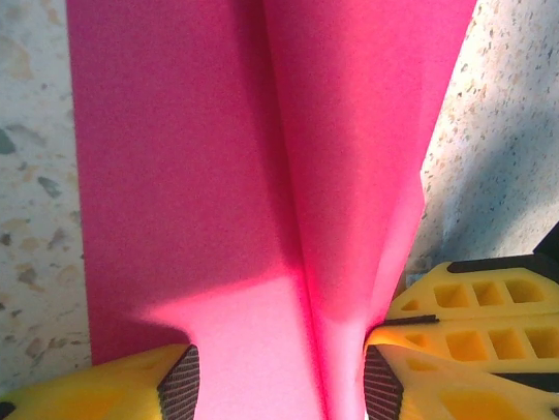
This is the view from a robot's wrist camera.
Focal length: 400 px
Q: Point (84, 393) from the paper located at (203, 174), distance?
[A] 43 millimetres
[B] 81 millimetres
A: [A]
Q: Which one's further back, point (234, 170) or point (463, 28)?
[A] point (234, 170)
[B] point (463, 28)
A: [B]
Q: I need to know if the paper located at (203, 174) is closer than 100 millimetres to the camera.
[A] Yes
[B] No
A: [A]
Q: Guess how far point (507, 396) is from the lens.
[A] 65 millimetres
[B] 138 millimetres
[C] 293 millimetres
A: [A]
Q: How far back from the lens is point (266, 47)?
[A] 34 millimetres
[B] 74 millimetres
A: [B]
